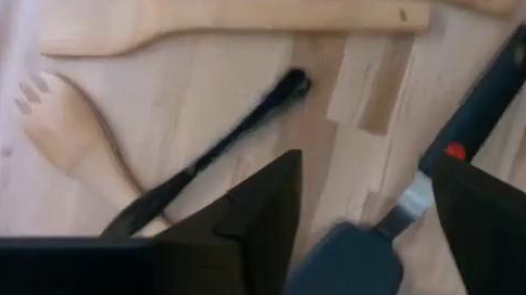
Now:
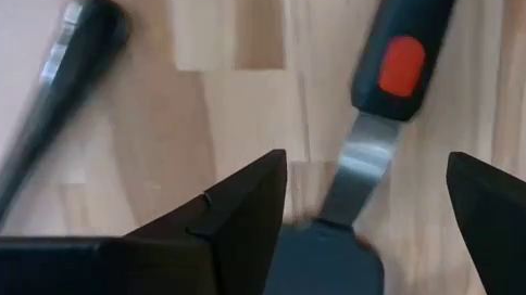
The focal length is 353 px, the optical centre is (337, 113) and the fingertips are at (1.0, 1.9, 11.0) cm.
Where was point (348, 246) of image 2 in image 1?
[385, 251]
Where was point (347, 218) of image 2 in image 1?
[390, 234]
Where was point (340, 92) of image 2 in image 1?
[411, 159]
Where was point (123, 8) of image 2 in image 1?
[310, 78]
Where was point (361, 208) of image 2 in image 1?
[401, 231]
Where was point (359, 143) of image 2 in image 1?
[413, 193]
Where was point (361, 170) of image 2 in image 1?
[408, 210]
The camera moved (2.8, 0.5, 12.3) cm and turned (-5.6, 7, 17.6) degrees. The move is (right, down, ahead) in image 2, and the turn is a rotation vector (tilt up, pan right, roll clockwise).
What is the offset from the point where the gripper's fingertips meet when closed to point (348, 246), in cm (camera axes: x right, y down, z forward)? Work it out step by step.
Match in image 1: (385, 251)
Lens distortion: small
Without the rotation = (385, 251) rotated by (5.6, -7, -17.6) degrees = (374, 198)
Parallax in y = 198 - 246 = -48 px
Pixels from centre = 198 - 113 = 85 px
Depth = (focal length * move down - pixels from centre * move ahead) / parallax = (353 * 0.5 - 85 * 12.3) / (-48) = (176.5 - 1045.5) / (-48) = -869 / (-48) = 18.1 cm
Right of the camera = (x - centre x) * depth / focal length = (348 - 337) * 18.1 / 353 = 0.6 cm
Down from the camera = (y - centre y) * depth / focal length = (246 - 113) * 18.1 / 353 = 6.8 cm
From the fingertips = (right, down, depth) - fingertips = (0.6, 6.8, 18.1) - (1.0, 1.9, 11.0) = (-0.4, 4.9, 7.1) cm
Would closing now pinch that exact spot? no
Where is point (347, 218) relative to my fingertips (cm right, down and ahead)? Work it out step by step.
Match in image 1: (390, 234)
Lens distortion: small
Without the rotation = (390, 234) rotated by (5.6, -7, -17.6) degrees = (374, 181)
Parallax in y = 181 - 218 = -37 px
Pixels from centre = 181 - 113 = 68 px
Depth = (focal length * move down - pixels from centre * move ahead) / parallax = (353 * 0.5 - 68 * 12.3) / (-37) = (176.5 - 836.4) / (-37) = -659.9 / (-37) = 17.8 cm
Right of the camera = (x - centre x) * depth / focal length = (347 - 337) * 17.8 / 353 = 0.5 cm
Down from the camera = (y - centre y) * depth / focal length = (218 - 113) * 17.8 / 353 = 5.3 cm
From the fingertips = (right, down, depth) - fingertips = (0.5, 5.3, 17.8) - (1.0, 1.9, 11.0) = (-0.5, 3.4, 6.8) cm
Would closing now pinch that exact spot? no
